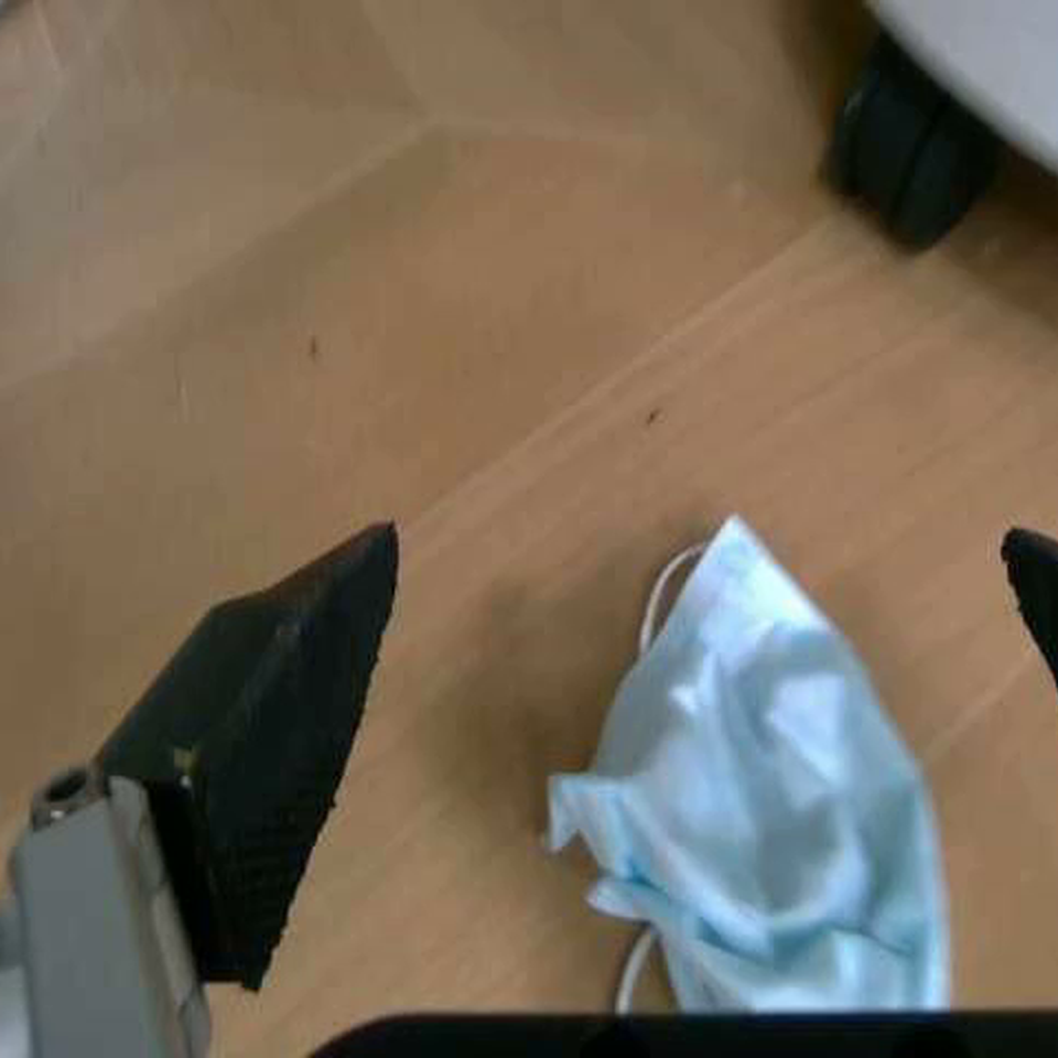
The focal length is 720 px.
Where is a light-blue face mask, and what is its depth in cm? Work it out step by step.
Pixel: (752, 805)
Edges: (647, 923), (885, 716)
Apparent size = √((885 - 647)² + (923 - 716)²) = 315 px
Real size ≈ 7.8 cm
Distance from the camera = focal length × real size / apparent size = 720 × 7.8 / 315 = 17.8 cm
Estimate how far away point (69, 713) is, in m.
0.230
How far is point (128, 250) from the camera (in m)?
0.304
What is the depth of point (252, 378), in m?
0.273
